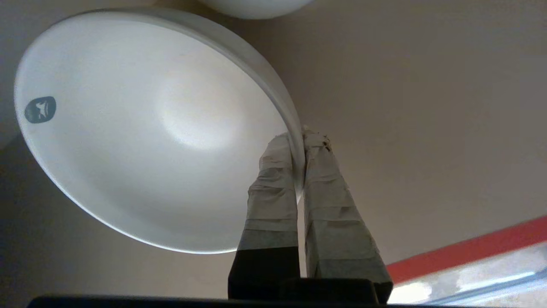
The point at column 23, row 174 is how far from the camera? 32.3 centimetres
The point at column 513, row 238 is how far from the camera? 26.0 centimetres
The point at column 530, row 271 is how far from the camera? 25.9 centimetres
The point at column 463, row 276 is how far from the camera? 28.4 centimetres
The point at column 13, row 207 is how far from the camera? 32.6 centimetres
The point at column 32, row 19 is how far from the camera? 21.0 centimetres
